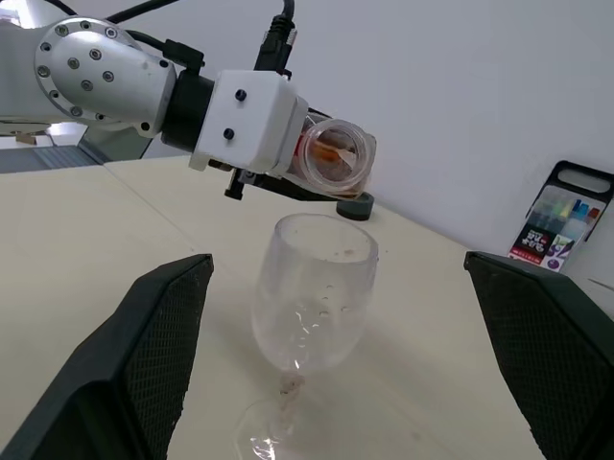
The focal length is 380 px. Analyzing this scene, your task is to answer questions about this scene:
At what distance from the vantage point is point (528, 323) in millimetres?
75

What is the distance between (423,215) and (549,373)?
25.04 inches

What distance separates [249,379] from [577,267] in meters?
0.508

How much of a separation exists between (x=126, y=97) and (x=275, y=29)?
9.0cm

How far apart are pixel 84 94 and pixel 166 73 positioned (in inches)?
1.75

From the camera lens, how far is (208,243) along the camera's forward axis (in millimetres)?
488

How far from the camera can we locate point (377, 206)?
28.09 inches

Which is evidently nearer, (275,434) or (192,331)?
(192,331)

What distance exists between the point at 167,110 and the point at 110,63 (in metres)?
0.036

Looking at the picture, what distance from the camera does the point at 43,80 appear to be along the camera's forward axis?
196 mm

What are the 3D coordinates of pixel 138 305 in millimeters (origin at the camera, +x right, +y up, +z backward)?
(-30, -14, -69)

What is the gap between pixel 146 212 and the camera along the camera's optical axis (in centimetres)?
53.0

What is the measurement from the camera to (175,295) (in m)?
0.075

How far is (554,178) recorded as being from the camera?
0.537 meters

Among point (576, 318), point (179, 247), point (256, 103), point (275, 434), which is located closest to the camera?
point (576, 318)

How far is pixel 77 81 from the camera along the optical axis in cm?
19.9

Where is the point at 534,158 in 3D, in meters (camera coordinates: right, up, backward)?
(0.346, 0.107, -0.562)

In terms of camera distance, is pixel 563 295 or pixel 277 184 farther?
pixel 277 184

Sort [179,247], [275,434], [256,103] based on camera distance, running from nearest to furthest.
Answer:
[256,103] → [275,434] → [179,247]

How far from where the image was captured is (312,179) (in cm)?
20.0

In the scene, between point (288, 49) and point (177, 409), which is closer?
point (177, 409)

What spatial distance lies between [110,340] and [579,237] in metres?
0.606

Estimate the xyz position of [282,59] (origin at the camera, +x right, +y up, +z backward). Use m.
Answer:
(-0.011, 0.094, -0.209)
